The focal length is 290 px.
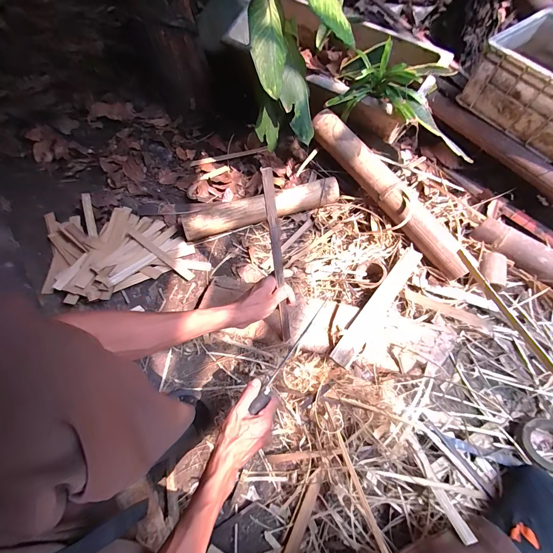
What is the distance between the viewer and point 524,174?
745 millimetres

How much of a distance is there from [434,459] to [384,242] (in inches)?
18.97

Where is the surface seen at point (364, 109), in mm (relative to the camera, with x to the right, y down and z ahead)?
(241, -455, 791)

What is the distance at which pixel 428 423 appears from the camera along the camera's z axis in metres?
0.553

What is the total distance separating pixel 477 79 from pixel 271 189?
0.730 metres

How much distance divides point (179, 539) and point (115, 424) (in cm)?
20.6

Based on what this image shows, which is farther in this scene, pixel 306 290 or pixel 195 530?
pixel 306 290

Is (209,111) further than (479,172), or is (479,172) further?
(209,111)

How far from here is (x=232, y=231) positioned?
81.9 cm

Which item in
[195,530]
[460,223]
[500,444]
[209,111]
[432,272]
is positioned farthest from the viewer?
[209,111]

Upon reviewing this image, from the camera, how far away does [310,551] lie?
0.511 metres

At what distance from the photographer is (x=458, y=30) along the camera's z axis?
93.6 cm

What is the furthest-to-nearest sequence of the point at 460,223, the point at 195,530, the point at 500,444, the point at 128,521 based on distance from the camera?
the point at 460,223
the point at 500,444
the point at 128,521
the point at 195,530

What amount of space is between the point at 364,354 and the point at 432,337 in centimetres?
14.9

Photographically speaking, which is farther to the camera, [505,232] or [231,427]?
[505,232]

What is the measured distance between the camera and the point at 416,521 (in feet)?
1.624

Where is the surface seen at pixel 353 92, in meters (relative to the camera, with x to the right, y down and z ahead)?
(0.198, -0.475, 0.749)

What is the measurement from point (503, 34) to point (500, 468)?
37.95 inches

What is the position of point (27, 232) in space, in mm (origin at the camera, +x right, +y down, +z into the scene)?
(-708, -124, 824)

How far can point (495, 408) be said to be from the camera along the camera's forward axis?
1.927 ft

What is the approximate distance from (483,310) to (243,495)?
2.142 feet

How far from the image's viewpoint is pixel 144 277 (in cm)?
74.4

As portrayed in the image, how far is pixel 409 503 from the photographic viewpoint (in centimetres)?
49.4
